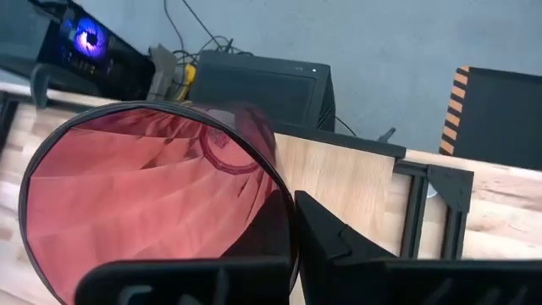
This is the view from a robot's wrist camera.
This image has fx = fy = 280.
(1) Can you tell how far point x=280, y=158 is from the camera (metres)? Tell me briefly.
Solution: Estimated at 0.328 m.
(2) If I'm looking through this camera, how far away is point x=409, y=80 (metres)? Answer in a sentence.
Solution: It's 1.278 m away.
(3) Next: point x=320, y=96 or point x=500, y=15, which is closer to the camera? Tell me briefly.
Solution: Closer: point x=320, y=96
